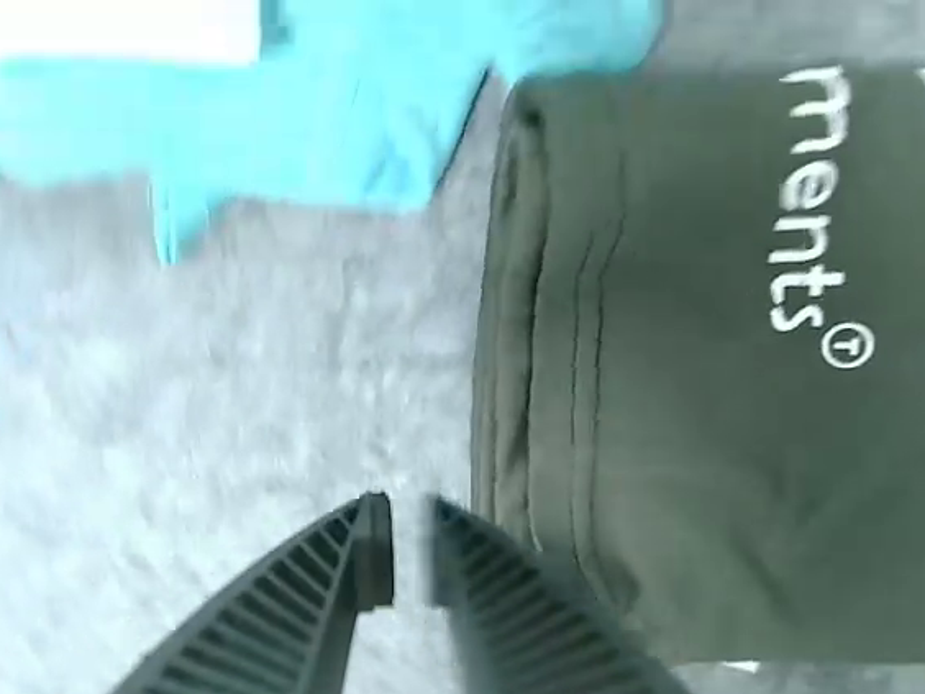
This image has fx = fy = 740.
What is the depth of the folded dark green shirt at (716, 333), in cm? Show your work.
True size ≈ 15.9 cm
Opposite edges: (716, 74), (716, 660)
Apparent size = 660 - 74 = 586 px
Depth = focal length · true size / apparent size = 740 · 15.9 / 586 = 20.1 cm
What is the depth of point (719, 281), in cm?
19.5
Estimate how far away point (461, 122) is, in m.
0.191
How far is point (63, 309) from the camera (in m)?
0.207
